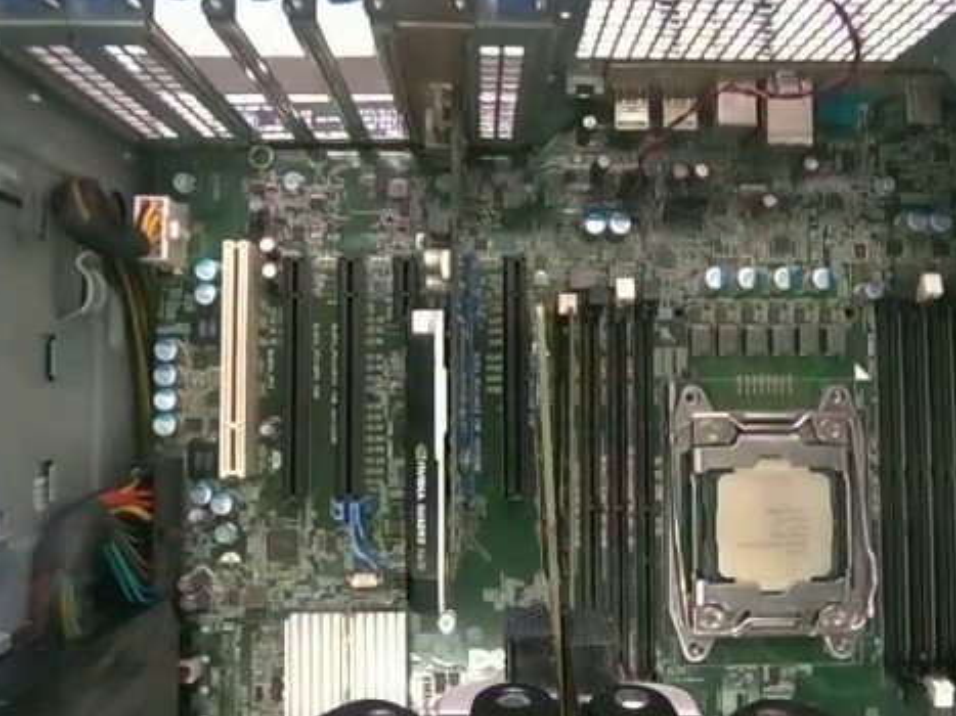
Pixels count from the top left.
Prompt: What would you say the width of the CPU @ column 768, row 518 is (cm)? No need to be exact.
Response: About 4 centimeters

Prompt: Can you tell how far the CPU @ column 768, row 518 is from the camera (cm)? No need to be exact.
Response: About 30 centimeters

